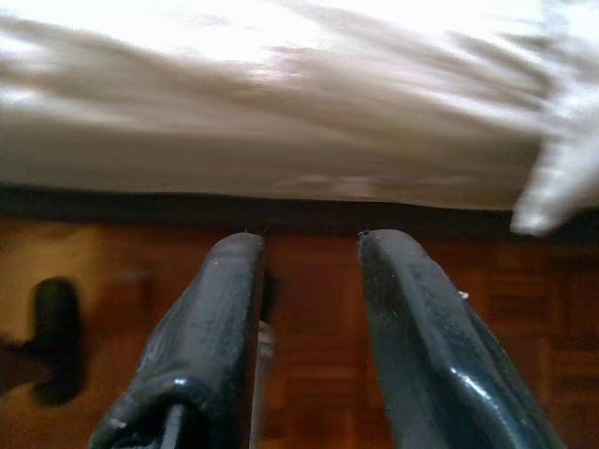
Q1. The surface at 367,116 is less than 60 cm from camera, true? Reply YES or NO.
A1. YES

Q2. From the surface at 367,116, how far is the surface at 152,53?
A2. I get 15.6 cm.

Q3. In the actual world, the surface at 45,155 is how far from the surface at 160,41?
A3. Approximately 14.2 cm.

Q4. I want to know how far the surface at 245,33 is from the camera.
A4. I'd estimate 24.6 cm.

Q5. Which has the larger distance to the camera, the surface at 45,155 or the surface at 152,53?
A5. The surface at 45,155 sits farther back.

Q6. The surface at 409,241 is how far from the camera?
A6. It's about 8.7 cm away.

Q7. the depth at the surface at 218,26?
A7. About 24.4 cm from the camera.

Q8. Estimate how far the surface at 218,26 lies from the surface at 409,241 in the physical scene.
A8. I'd say 22.1 cm.

